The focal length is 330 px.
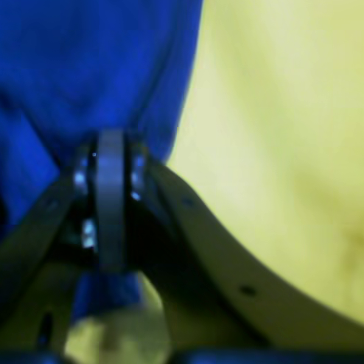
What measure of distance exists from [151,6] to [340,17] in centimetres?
8.0

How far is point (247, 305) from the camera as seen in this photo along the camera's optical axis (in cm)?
5.5

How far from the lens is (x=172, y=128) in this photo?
0.502 ft

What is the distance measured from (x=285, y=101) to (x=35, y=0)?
122 millimetres

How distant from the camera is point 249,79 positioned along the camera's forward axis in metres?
0.152

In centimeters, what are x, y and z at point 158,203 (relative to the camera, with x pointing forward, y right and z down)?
(8.6, -0.6, 0.5)

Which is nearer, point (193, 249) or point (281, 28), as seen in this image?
point (193, 249)

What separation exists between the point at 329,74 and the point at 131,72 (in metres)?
0.085

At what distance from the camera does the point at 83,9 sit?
14.4 centimetres

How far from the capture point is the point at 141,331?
16.3 cm

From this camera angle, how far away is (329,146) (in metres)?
0.150

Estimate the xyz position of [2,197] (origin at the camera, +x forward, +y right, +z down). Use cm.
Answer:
(15.4, -8.8, 0.8)

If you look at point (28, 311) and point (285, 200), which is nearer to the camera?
point (28, 311)

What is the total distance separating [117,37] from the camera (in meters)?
0.146

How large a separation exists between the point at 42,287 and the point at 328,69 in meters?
0.140

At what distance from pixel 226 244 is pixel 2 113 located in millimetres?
131

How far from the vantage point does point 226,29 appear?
0.151 m

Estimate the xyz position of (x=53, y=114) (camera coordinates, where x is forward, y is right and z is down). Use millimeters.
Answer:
(148, -60, -31)

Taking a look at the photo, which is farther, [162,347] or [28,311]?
[162,347]

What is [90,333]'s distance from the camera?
16.5 centimetres

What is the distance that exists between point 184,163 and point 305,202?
2.17 inches
